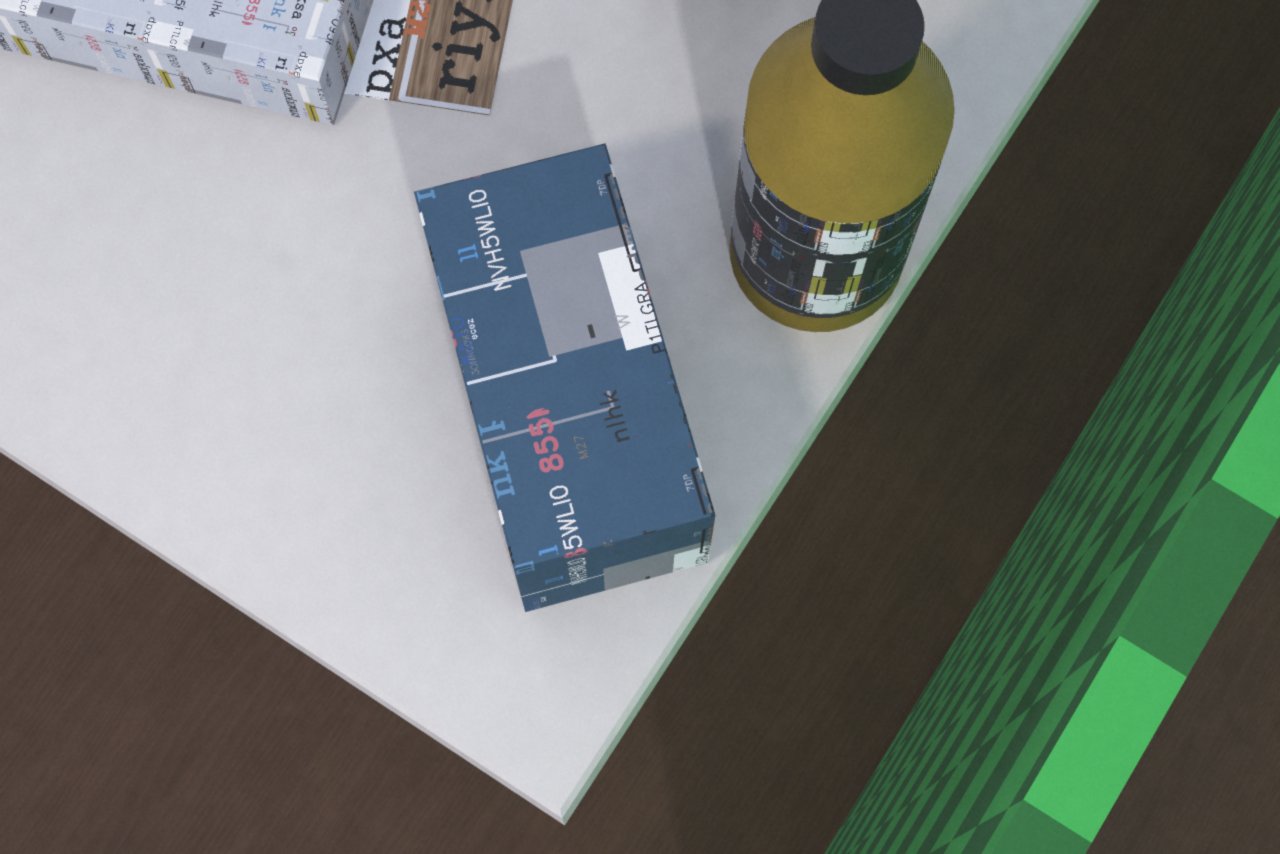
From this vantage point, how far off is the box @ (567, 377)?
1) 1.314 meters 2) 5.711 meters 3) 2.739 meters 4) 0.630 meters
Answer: 4)
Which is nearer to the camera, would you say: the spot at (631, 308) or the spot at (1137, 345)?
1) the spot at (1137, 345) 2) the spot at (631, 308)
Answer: 2)
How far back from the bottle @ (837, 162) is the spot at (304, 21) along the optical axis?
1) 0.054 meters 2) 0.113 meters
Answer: 2)
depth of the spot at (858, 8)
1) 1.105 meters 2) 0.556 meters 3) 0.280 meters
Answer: 2)
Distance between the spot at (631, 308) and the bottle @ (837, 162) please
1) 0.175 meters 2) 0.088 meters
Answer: 2)
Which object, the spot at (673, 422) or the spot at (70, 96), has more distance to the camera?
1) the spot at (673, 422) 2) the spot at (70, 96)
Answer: 2)
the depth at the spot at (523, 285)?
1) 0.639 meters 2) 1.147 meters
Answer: 1)
